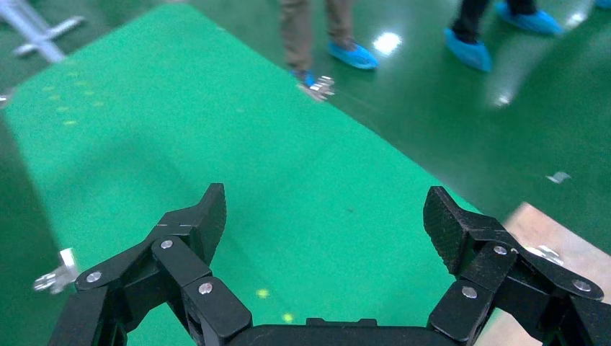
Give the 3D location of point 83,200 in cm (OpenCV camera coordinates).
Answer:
(-50.5, 5.3, 70.1)

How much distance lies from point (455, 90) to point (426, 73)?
18.1cm

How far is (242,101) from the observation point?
0.733 meters

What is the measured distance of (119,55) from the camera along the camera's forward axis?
917mm

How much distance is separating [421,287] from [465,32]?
156.9 centimetres

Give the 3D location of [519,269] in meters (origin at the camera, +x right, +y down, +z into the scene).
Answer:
(0.066, 0.029, 0.098)

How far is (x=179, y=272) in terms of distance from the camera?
8.8 centimetres

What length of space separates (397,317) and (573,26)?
192.4 centimetres

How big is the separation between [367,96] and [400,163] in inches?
46.17

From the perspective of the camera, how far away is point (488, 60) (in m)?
1.601

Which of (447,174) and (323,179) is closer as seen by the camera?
(323,179)

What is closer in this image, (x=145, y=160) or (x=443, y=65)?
(x=145, y=160)

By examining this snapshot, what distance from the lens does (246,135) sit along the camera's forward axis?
68.4cm

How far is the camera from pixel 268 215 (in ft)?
1.914

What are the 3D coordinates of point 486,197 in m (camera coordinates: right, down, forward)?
(0.750, 0.087, 1.309)

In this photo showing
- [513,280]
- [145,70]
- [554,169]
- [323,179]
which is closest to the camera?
[513,280]

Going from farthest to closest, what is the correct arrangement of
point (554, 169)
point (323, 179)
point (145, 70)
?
point (554, 169), point (145, 70), point (323, 179)

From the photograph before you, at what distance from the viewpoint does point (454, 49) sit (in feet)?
5.462

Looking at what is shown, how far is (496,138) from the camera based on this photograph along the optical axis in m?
1.415

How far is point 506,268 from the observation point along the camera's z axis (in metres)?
0.091

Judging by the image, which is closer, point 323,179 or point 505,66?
point 323,179

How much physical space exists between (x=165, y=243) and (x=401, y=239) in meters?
0.468

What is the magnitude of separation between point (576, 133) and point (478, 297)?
170.2 cm
